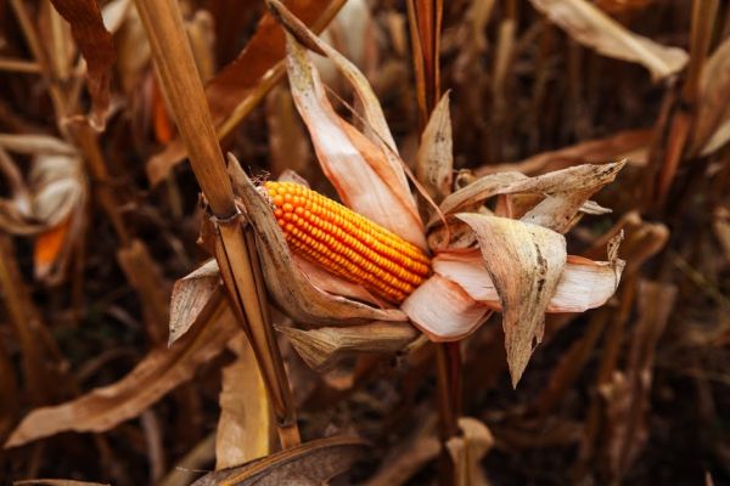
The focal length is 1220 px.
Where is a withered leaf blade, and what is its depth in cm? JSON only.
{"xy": [288, 273], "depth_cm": 96.8}
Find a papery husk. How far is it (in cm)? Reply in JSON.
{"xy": [351, 156], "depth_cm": 109.1}
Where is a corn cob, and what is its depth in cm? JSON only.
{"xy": [347, 242], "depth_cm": 99.6}
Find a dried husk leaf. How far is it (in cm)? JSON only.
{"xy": [132, 384], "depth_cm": 126.7}
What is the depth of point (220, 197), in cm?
91.9
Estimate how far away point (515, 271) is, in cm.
96.2
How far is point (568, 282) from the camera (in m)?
1.010
